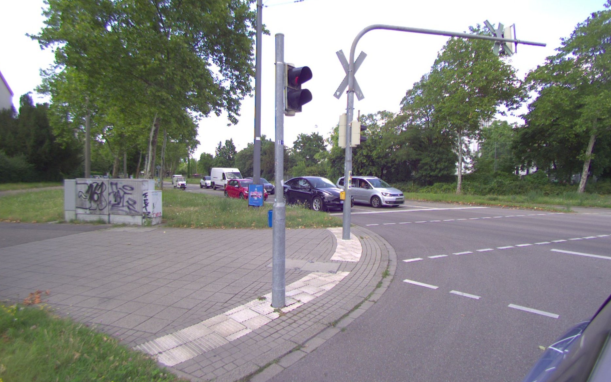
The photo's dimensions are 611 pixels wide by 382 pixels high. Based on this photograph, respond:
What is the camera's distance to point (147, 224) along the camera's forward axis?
10165 mm

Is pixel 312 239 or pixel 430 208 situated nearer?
pixel 312 239

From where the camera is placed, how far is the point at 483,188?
32466 mm

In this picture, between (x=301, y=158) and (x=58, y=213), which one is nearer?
(x=58, y=213)

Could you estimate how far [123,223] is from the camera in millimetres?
10240

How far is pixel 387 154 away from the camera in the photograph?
39.5m

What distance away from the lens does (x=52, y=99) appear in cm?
1760

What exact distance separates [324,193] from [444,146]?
3040 cm

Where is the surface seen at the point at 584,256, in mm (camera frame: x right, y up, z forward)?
(5498, -1247, 6512)

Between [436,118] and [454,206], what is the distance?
1643cm

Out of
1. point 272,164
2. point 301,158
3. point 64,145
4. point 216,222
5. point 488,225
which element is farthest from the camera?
point 301,158

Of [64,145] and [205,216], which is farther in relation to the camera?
[64,145]

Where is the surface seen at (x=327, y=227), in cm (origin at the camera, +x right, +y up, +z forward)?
(68, -110, 1019)

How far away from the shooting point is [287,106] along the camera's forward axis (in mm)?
3871

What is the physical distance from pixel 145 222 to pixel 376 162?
108 ft

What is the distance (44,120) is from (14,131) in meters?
3.94

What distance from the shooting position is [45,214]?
11127mm

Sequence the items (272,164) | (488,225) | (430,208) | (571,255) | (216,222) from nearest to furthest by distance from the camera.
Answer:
(571,255), (216,222), (488,225), (430,208), (272,164)

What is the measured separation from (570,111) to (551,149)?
631 cm

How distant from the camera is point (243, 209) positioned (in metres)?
13.1

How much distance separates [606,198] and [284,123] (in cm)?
3163

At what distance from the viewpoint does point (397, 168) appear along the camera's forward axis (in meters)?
40.6

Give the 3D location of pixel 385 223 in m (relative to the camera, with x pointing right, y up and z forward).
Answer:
(2.75, -1.06, 11.15)
